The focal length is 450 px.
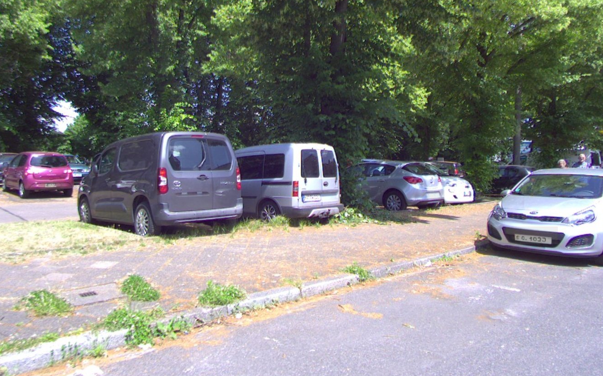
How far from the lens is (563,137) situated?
24312 millimetres

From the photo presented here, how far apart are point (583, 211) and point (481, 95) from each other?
1025 centimetres

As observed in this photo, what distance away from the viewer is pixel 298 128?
42.3ft

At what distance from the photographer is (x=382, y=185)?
13239mm

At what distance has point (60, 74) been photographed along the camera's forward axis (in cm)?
3477

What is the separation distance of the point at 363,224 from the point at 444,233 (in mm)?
1546

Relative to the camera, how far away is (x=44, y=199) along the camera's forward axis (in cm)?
1351

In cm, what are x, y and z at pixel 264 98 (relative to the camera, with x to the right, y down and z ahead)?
(-89, -206, 1069)

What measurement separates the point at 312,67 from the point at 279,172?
273 centimetres

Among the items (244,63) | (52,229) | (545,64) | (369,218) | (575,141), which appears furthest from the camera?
(575,141)

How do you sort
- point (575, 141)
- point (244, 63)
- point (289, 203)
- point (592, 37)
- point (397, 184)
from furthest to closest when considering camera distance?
point (575, 141), point (592, 37), point (397, 184), point (244, 63), point (289, 203)

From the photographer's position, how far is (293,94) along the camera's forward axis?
1156 cm

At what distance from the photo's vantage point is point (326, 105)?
1149 cm

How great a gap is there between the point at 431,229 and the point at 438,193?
3.76 meters

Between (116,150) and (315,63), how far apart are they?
4971 millimetres

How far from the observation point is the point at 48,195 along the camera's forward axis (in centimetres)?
1470

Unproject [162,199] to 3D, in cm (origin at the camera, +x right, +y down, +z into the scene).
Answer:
(-220, 17, 699)

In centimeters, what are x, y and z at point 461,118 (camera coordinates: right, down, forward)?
(596, -255, 1781)

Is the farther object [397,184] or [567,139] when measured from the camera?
[567,139]

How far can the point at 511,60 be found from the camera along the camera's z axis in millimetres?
19678

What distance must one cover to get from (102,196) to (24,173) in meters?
7.06

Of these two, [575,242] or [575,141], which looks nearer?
[575,242]

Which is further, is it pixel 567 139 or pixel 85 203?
pixel 567 139
